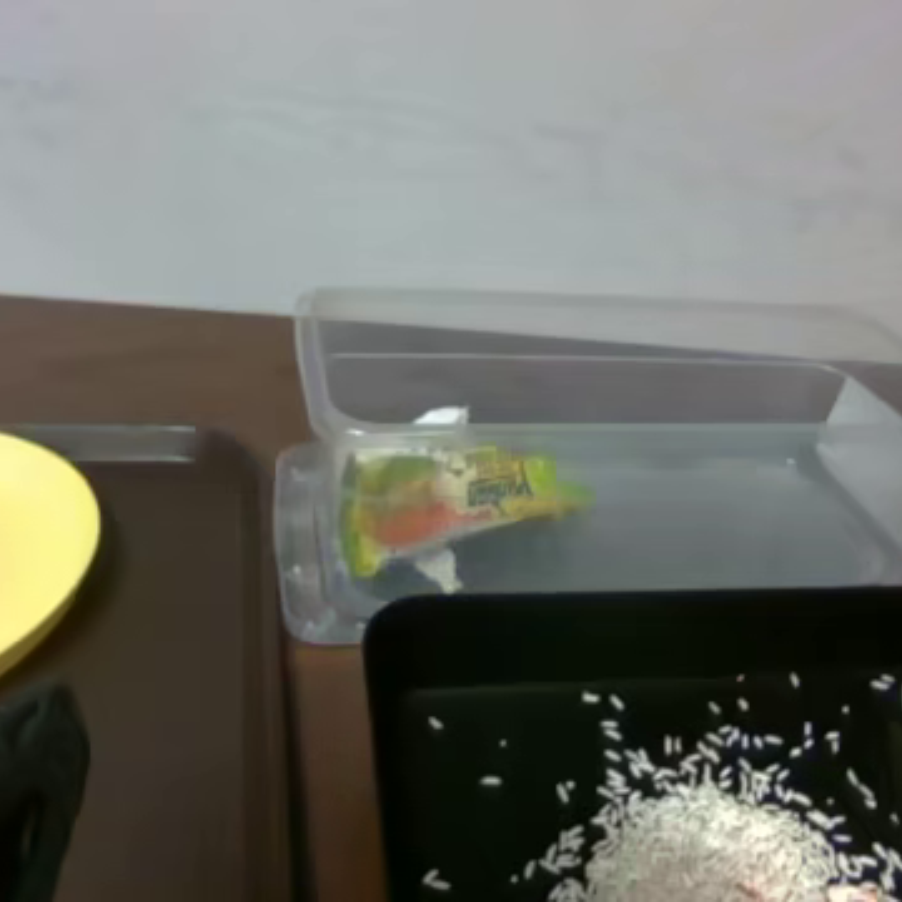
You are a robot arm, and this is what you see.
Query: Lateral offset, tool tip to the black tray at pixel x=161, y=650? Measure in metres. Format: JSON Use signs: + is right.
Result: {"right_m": -0.119}
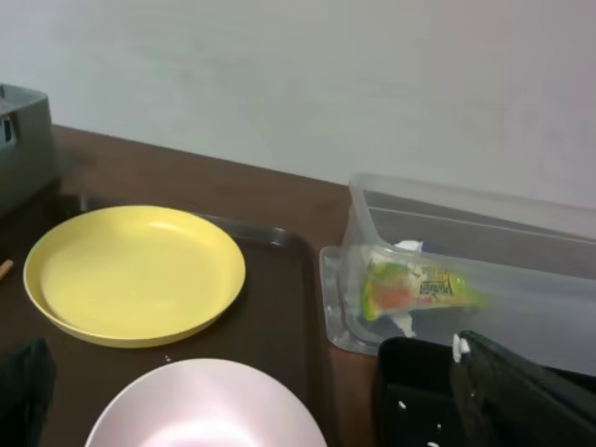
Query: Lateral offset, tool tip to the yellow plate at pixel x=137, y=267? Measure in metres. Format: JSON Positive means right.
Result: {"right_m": -0.101}
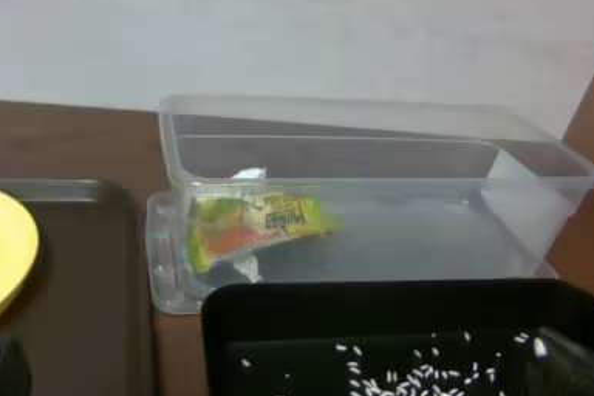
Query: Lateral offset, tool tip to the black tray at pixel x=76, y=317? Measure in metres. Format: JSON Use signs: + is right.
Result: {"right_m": -0.119}
